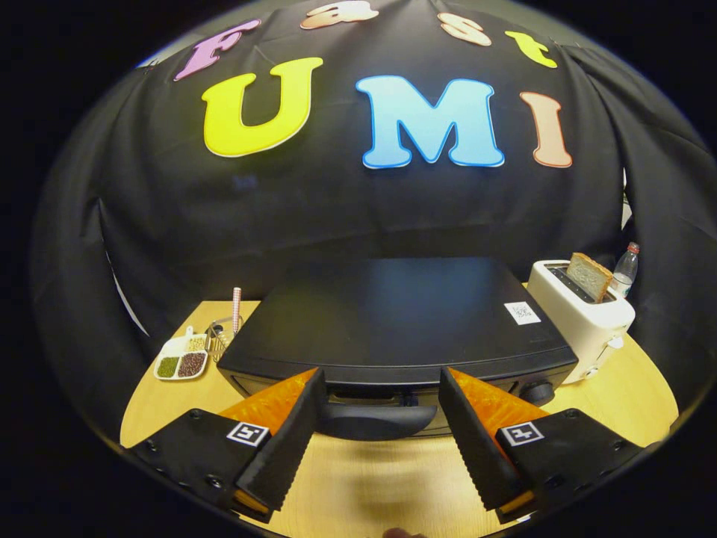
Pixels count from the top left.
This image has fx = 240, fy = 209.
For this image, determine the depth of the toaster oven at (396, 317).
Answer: 22 centimetres
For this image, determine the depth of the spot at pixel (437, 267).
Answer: 32 centimetres
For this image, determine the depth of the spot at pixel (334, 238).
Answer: 55 centimetres
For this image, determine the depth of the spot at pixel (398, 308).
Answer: 24 centimetres
